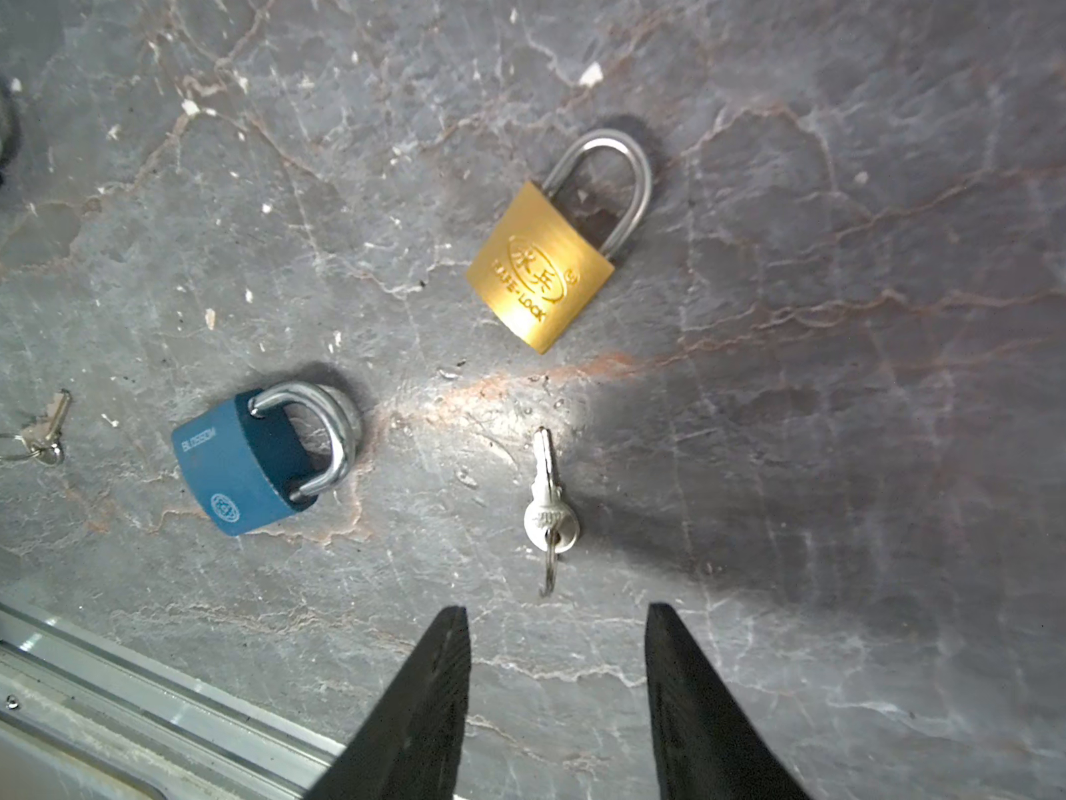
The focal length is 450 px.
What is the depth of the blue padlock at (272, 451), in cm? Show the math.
True size ≈ 3.6 cm
Opposite edges: (249, 391), (296, 512)
Apparent size = √((296 - 249)² + (512 - 391)²) = 130 px
Depth = focal length × true size / apparent size = 450 × 3.6 / 130 = 12.5 cm
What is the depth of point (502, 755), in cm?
15.2
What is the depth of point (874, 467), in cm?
9.3
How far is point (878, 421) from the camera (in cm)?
9.1
